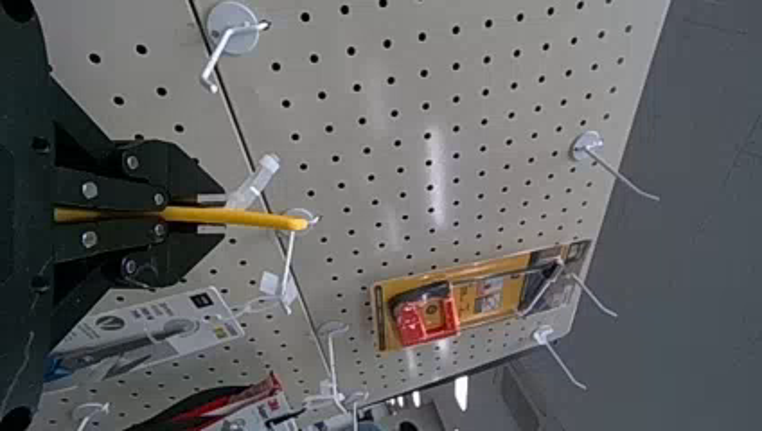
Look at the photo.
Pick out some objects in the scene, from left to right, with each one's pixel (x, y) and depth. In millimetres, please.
white scissors package: [108, 345]; 282 mm
white pegboard: [133, 67]; 262 mm
metal pegboard hook: [234, 29]; 261 mm
metal pegboard hook: [329, 331]; 474 mm
metal pegboard hook: [358, 397]; 588 mm
yellow tool package: [416, 309]; 450 mm
white pegboard: [425, 135]; 358 mm
metal pegboard hook: [541, 334]; 621 mm
metal pegboard hook: [584, 146]; 419 mm

